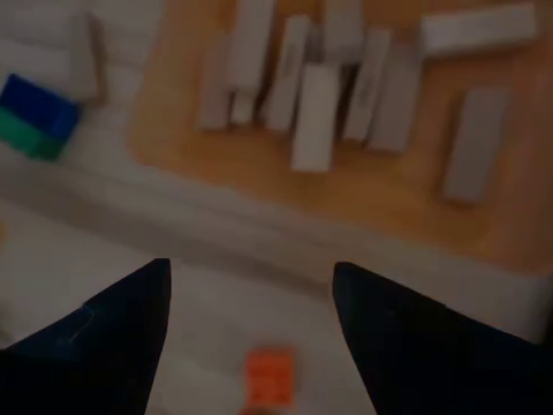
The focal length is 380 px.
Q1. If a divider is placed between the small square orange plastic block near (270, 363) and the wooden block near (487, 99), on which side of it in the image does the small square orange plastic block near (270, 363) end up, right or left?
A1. left

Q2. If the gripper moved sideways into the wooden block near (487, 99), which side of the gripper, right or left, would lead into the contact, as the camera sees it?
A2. right

